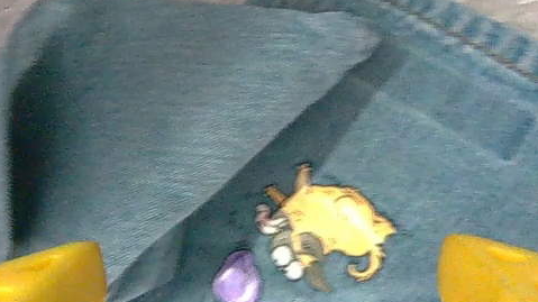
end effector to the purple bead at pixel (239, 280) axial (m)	0.075
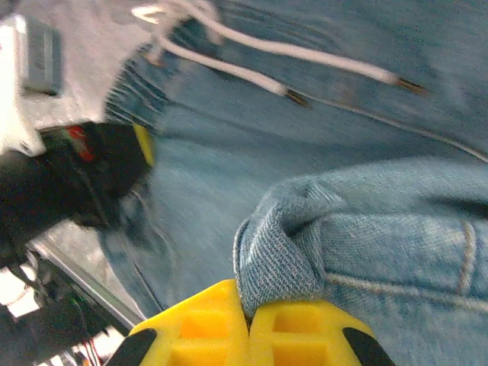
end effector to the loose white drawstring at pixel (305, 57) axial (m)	0.163
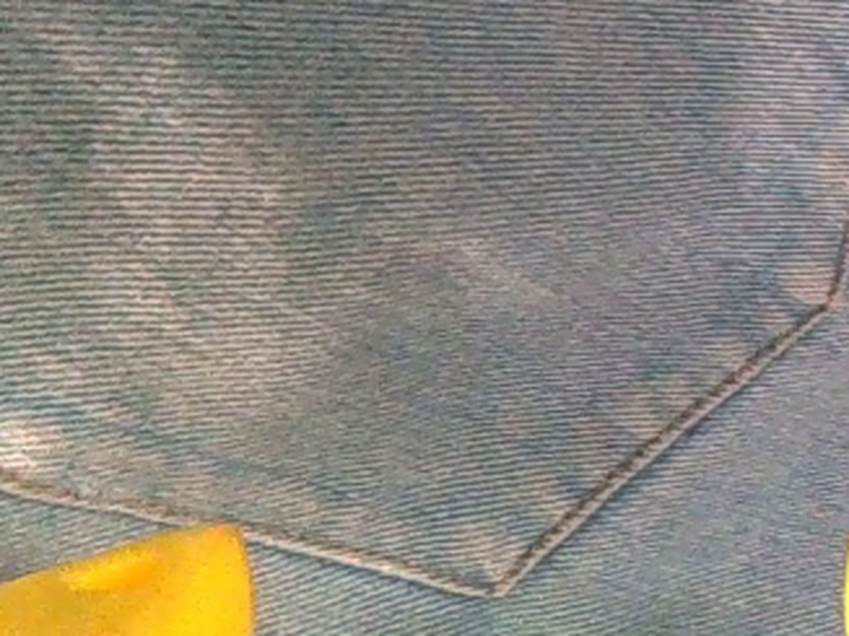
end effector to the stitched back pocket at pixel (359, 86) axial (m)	0.076
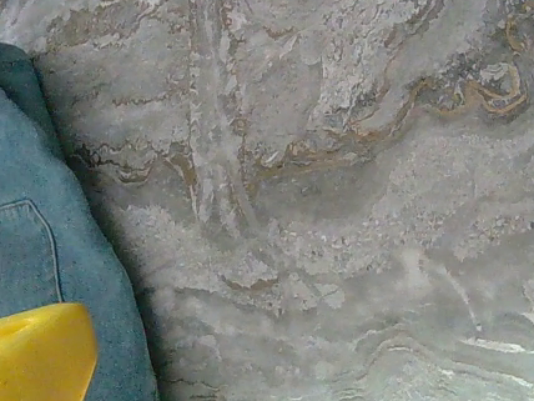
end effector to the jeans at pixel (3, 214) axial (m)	0.223
